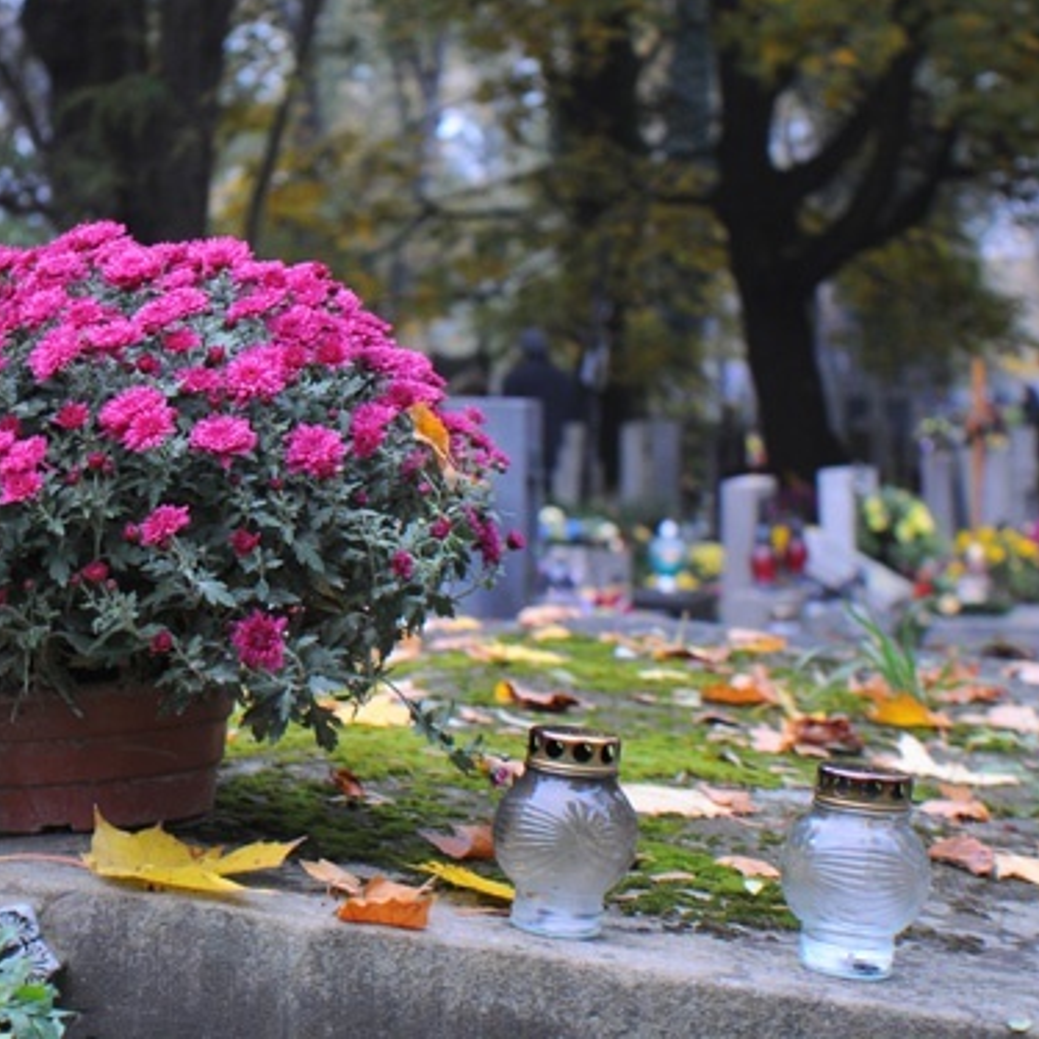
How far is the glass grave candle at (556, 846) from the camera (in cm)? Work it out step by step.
Edges: (565, 727), (565, 938)
True span ≈ 33.9 cm
Apparent span = 938 - 727 = 211 px
Focal length ≈ 1880 px
Distance = focal length × true span / apparent span = 1880 × 33.9 / 211 = 302.0 cm
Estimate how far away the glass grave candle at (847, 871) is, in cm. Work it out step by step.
Edges: (855, 764), (855, 980)
True span ≈ 33.1 cm
Apparent span = 980 - 764 = 216 px
Distance = focal length × true span / apparent span = 1880 × 33.1 / 216 = 288.1 cm
